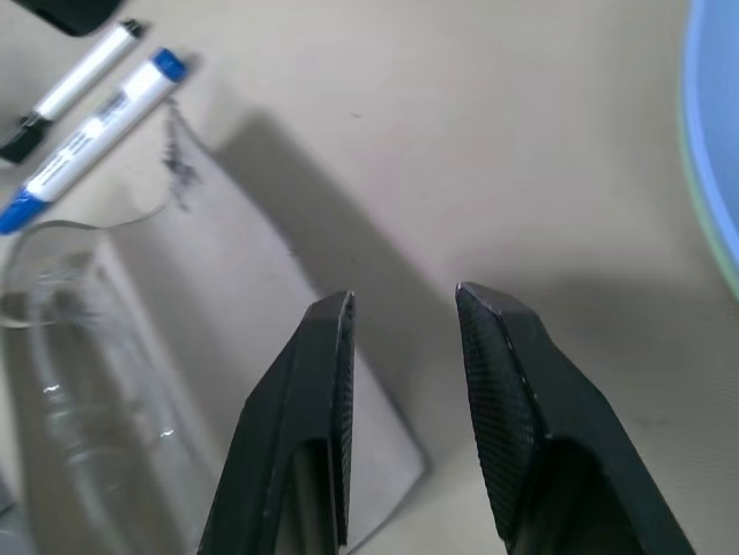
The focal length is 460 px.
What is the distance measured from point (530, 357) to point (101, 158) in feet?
0.741

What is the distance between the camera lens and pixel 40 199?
22.2 cm

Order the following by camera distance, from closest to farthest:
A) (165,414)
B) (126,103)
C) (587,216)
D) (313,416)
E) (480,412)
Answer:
(313,416) → (480,412) → (587,216) → (165,414) → (126,103)

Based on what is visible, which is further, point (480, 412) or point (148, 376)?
point (148, 376)

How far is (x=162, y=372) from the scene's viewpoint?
15.6 centimetres

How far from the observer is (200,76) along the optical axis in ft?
0.676

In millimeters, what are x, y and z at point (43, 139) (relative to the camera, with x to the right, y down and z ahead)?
(-172, -76, 248)

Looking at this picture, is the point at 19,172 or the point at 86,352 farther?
the point at 19,172

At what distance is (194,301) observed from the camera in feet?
0.541

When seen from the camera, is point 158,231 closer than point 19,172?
Yes

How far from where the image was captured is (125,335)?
163 mm

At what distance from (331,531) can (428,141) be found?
0.117m

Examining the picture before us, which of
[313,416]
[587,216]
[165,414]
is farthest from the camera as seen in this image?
[165,414]

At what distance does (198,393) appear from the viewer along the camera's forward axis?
153 millimetres

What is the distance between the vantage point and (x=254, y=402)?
66mm

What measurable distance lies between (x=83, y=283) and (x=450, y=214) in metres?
0.144

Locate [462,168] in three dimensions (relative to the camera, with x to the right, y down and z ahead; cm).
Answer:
(3.1, -3.4, 14.0)

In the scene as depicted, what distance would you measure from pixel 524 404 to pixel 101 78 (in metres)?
0.272

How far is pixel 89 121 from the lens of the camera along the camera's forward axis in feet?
0.692

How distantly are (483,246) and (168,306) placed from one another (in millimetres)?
111

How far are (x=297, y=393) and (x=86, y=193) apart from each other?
0.689 feet

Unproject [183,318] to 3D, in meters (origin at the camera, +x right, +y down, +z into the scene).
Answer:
(-0.063, 0.014, 0.163)

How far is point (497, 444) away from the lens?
2.86 inches
